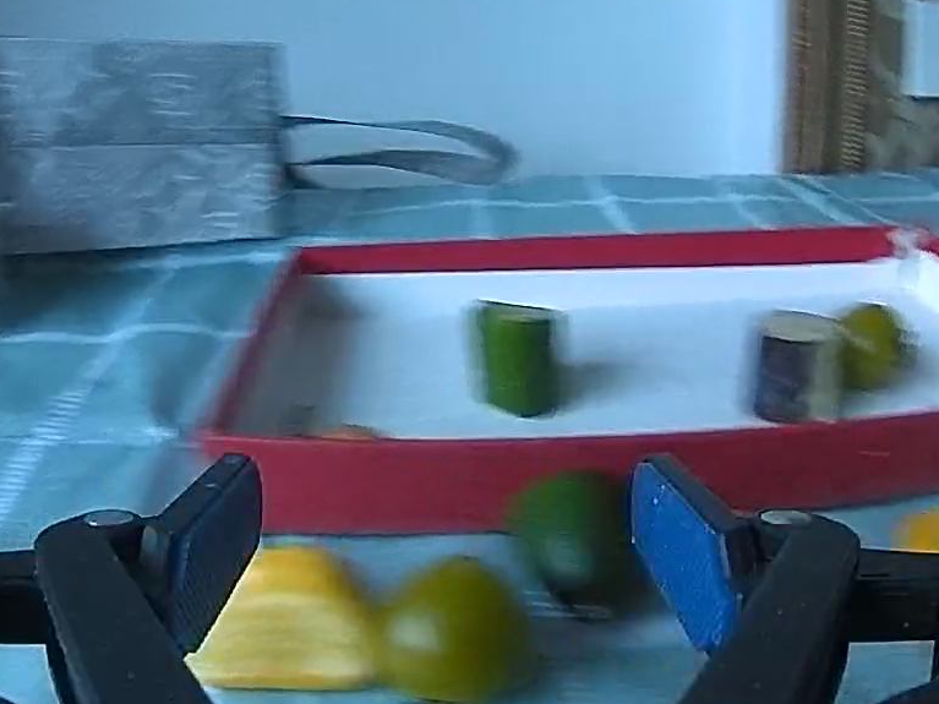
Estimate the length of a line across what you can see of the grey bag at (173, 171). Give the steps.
Physical span ≈ 11.8 cm
Endpoints: (173, 42), (173, 244)
Span in the image = 244 − 42 = 202 px
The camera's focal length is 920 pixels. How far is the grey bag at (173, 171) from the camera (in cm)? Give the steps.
Distance from the camera = focal length × physical span ÷ span in the image = 920 × 11.8 ÷ 202 = 53.7 cm
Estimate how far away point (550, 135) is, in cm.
84.2
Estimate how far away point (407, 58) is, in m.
0.816
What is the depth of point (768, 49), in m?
0.771
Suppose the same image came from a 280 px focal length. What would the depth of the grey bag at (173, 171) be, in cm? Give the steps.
Distance from the camera = focal length × physical span ÷ span in the image = 280 × 11.8 ÷ 202 = 16.4 cm
